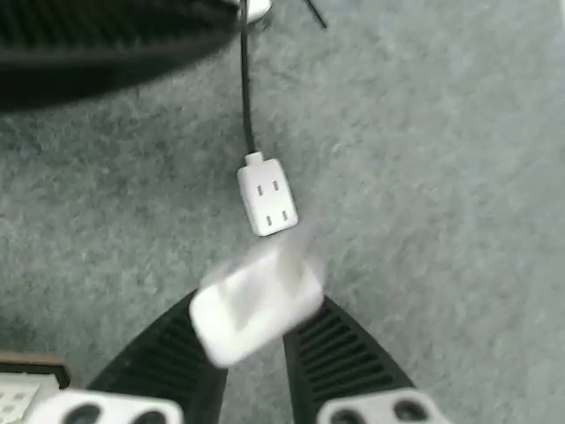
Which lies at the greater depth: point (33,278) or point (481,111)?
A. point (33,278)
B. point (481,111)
B
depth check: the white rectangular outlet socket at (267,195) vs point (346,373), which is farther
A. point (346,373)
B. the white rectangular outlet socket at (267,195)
B
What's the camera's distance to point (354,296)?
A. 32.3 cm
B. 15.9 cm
A
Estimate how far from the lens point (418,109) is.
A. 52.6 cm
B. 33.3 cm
B
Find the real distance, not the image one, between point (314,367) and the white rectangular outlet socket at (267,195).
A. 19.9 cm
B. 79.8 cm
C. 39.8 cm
A
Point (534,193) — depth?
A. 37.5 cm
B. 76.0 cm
A
